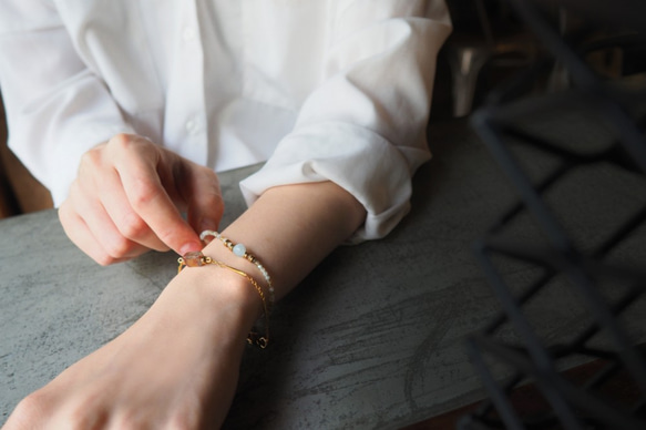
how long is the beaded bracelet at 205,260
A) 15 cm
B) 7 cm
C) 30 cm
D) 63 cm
B
